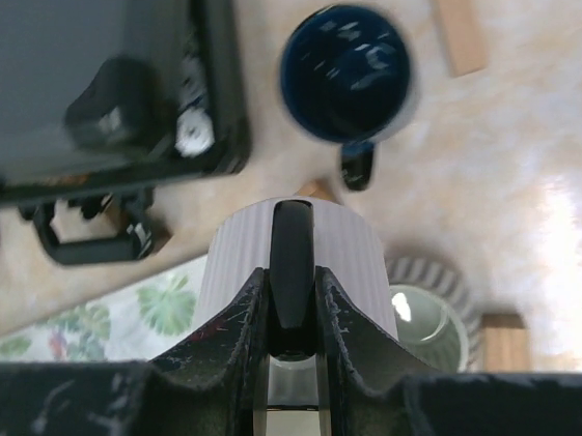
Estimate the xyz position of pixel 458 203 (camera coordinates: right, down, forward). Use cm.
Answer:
(13.2, -1.1, 34.8)

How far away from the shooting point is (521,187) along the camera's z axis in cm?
32.9

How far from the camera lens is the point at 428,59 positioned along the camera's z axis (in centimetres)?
34.2

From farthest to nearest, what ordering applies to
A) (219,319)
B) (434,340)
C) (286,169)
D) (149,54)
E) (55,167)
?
(286,169) > (434,340) > (55,167) > (149,54) > (219,319)

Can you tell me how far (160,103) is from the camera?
0.926 ft

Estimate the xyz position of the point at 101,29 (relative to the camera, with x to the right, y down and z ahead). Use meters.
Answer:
(-0.117, -0.117, 0.278)

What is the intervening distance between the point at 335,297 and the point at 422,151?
0.27 metres

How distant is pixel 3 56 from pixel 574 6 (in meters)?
0.40

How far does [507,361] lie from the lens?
0.32 meters

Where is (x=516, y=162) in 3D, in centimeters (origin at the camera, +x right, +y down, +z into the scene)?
(16.9, -4.2, 32.8)

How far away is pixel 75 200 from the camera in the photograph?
425 millimetres

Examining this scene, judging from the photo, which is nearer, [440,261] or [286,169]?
[440,261]

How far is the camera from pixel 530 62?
0.32m

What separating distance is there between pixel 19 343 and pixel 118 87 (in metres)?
0.43

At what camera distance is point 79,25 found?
0.945 feet

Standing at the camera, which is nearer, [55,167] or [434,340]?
[55,167]

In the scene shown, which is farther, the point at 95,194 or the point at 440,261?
the point at 95,194

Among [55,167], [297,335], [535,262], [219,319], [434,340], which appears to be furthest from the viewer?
[434,340]

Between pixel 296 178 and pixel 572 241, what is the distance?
8.74 inches

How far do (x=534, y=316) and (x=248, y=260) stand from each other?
0.27m

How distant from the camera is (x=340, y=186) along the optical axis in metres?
0.38

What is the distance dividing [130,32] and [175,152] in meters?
0.12

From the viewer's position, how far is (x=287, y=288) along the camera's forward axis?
13.5 centimetres
